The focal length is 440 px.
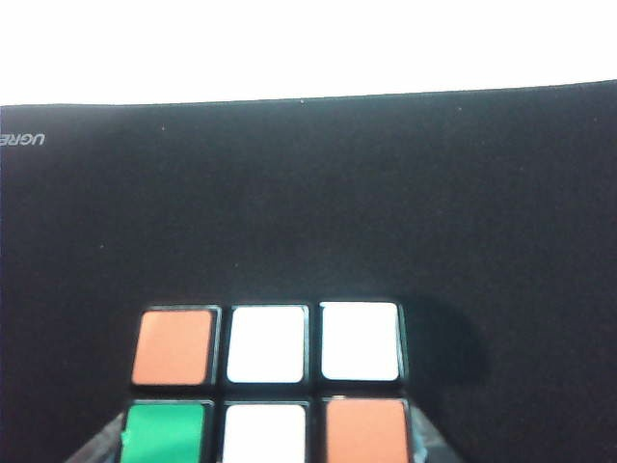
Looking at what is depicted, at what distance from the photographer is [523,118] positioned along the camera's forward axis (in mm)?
178

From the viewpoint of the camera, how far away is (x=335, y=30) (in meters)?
0.218

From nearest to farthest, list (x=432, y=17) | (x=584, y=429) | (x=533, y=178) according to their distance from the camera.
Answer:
(x=584, y=429)
(x=533, y=178)
(x=432, y=17)

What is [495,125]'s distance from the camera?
7.00 inches

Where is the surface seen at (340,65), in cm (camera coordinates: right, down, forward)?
(1.3, -7.8, 20.7)

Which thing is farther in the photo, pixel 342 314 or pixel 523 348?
pixel 523 348

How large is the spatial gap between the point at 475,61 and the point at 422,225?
0.288 feet

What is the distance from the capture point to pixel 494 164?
170mm

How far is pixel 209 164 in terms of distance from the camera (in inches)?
7.39

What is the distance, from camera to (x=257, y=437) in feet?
0.275

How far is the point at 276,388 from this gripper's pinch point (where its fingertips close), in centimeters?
0.9

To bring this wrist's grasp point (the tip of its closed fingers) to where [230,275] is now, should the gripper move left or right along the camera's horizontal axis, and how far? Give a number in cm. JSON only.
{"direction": "left", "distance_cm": 2.2}

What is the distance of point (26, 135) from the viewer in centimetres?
20.9

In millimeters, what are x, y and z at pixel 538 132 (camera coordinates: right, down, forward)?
(89, -38, 174)

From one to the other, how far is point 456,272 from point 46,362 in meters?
0.150

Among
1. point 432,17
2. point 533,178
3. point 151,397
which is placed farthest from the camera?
point 432,17

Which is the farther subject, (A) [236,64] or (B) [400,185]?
(A) [236,64]

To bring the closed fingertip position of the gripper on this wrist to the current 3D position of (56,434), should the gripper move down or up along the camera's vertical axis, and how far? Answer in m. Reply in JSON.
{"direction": "down", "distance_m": 0.031}

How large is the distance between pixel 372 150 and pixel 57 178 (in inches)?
5.46

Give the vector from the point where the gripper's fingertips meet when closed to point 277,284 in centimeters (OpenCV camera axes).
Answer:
(-0.5, -1.7, 6.4)

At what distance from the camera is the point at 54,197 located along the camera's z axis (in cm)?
19.1

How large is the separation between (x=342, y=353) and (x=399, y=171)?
100 mm

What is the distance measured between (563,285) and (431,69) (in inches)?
4.28

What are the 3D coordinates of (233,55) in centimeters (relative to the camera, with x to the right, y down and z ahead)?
(-4.0, -8.7, 21.9)

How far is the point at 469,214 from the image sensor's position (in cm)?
16.2

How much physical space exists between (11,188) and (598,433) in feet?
0.792

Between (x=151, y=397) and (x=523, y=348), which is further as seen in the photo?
(x=523, y=348)
